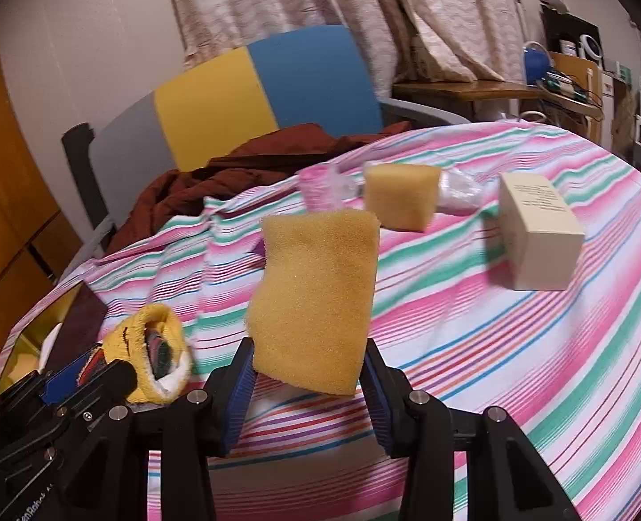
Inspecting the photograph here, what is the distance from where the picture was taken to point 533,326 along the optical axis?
136 mm

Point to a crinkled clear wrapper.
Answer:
(460, 187)

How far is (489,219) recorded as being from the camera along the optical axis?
0.742ft

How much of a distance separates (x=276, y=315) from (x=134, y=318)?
8.6cm

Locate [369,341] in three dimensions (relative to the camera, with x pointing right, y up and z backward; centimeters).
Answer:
(2.1, -3.4, -11.0)

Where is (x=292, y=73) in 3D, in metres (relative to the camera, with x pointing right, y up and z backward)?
(-0.087, 0.640, -0.768)

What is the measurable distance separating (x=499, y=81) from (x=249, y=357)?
1.420m

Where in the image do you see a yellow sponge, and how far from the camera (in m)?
(313, 295), 0.108 m

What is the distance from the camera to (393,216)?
0.815 feet

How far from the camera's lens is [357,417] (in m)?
0.131

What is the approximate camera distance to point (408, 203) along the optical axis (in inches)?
9.16

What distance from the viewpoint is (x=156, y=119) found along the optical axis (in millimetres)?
755

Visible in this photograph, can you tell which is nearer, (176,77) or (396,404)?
(396,404)

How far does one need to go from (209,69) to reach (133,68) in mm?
453

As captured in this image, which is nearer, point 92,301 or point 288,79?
point 92,301

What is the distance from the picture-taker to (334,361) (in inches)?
3.80

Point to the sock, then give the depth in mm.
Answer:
[152, 353], 122 mm

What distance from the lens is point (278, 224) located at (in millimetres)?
121

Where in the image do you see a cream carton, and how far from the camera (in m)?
[540, 232], 0.130 m

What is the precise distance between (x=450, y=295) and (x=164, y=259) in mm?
348

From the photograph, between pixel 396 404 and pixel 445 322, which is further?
pixel 445 322
